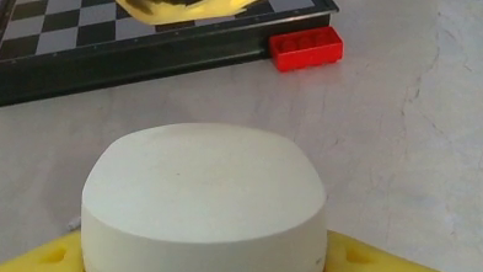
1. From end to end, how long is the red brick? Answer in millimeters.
approximately 68 mm
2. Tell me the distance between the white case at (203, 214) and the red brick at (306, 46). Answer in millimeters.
approximately 409 mm
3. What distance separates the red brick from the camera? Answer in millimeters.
approximately 458 mm
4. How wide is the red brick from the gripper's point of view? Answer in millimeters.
approximately 38 mm
